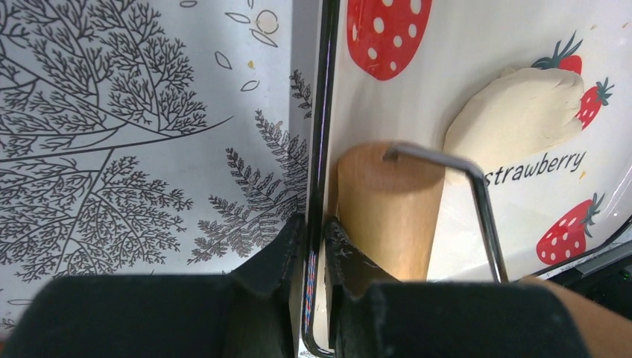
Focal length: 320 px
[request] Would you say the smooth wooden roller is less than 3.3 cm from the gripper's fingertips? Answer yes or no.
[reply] No
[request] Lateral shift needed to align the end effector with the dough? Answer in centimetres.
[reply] 10.5 cm to the right
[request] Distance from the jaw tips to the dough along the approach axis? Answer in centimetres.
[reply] 4.9 cm
